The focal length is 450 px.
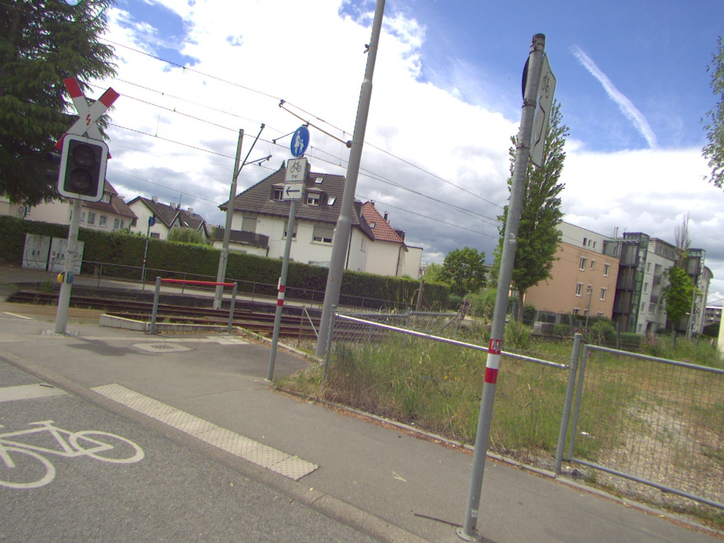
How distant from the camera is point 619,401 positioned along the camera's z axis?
703 centimetres

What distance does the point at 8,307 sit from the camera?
35.6 feet

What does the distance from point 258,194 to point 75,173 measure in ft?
108

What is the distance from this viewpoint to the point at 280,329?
50.2ft

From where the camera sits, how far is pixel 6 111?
1590 cm

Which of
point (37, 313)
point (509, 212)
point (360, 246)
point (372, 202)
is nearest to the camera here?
point (37, 313)

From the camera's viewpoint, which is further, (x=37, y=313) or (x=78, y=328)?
(x=37, y=313)

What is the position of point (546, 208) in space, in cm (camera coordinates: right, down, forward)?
(1569, -512, 3773)

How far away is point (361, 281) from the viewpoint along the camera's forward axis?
27681 millimetres

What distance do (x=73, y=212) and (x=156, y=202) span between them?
2176cm

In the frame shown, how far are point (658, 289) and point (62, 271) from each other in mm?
71706

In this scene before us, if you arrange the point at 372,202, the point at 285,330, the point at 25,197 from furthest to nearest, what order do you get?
the point at 372,202 > the point at 25,197 > the point at 285,330

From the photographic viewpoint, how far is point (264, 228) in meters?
38.2

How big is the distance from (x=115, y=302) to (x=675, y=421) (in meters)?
15.9

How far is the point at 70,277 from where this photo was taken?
18.6 m

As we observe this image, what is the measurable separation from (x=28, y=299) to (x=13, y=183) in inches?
478

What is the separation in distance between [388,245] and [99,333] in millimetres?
44559

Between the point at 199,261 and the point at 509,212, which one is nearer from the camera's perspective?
the point at 199,261

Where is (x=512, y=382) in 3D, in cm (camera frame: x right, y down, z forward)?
(232, 165, 678)

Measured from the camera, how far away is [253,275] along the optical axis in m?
23.8

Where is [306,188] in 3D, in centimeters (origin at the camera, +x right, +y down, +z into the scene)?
(-74, -106, 601)

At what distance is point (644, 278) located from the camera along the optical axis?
6068 cm

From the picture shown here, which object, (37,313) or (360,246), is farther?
(360,246)
